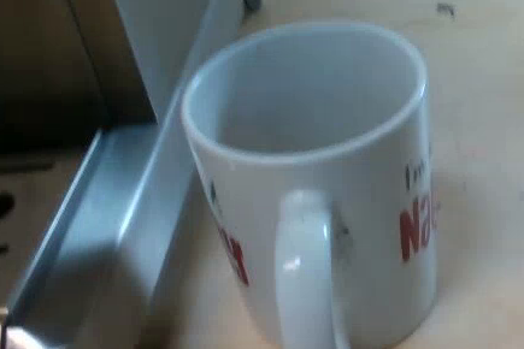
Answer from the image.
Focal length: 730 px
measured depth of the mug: 0.22 m
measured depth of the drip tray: 0.25 m
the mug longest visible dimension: 0.12 m
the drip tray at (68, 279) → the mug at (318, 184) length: 0.10 m
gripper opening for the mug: 0.08 m
